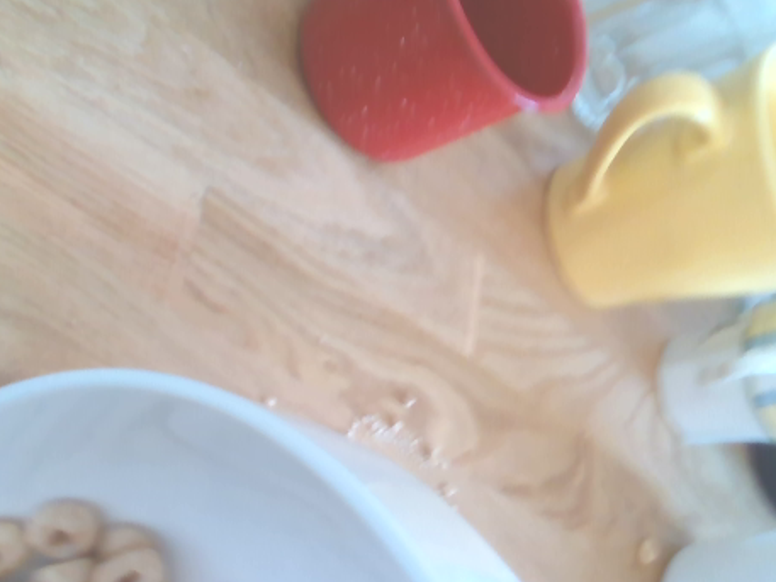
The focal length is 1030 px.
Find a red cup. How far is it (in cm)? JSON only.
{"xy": [449, 31], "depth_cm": 34.0}
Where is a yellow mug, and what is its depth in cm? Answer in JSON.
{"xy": [695, 175], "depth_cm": 42.6}
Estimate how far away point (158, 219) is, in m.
0.336
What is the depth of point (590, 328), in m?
0.507
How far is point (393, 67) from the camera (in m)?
0.362
